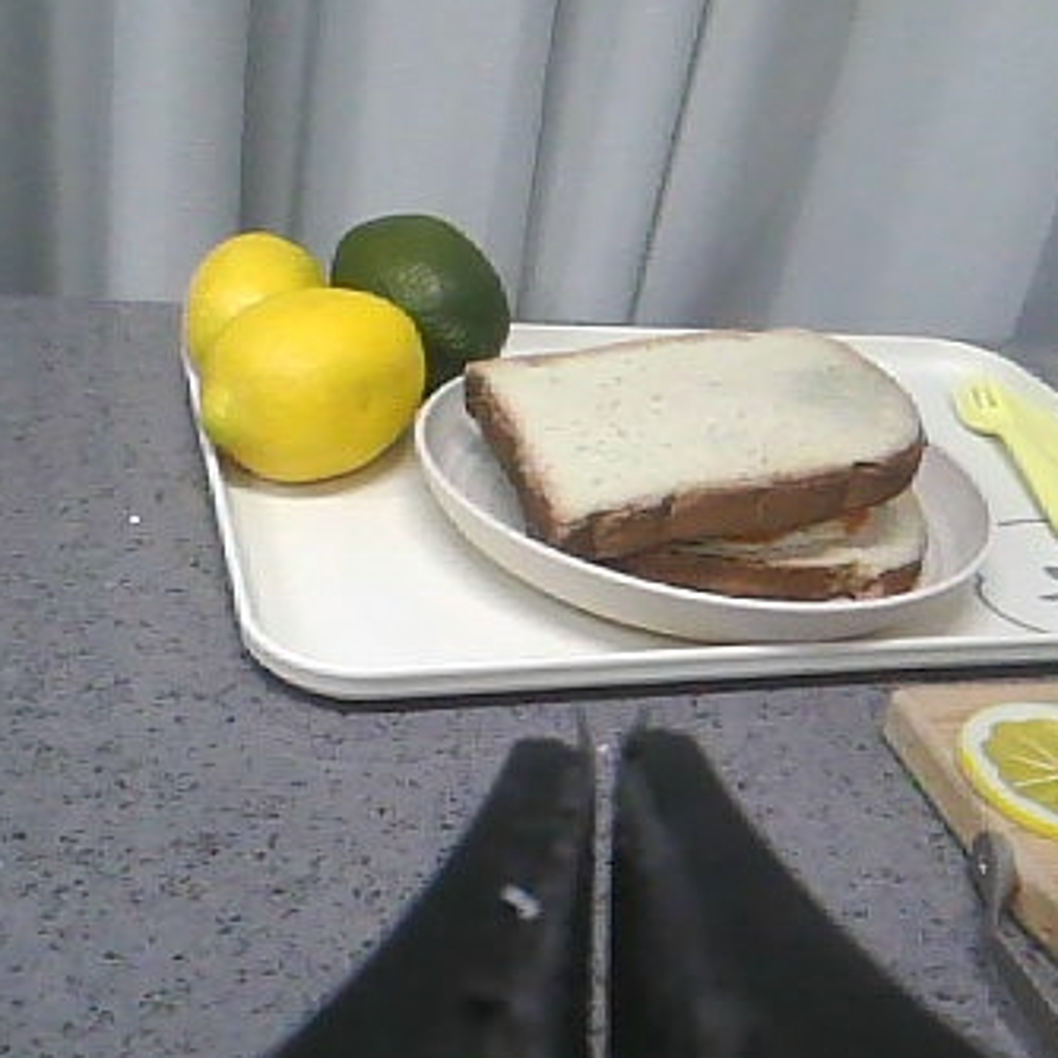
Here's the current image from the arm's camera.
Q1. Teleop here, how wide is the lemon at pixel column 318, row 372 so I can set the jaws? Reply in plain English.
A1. For the lemon at pixel column 318, row 372, the width is 74 mm.

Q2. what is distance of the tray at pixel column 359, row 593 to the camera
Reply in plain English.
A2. The distance from the camera to the tray at pixel column 359, row 593 is 469 mm.

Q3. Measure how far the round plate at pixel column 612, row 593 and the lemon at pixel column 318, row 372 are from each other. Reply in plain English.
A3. Straight-line distance, the round plate at pixel column 612, row 593 to the lemon at pixel column 318, row 372: 129 mm.

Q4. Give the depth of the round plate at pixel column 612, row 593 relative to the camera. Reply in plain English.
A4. The round plate at pixel column 612, row 593 appears at a camera distance of 446 mm.

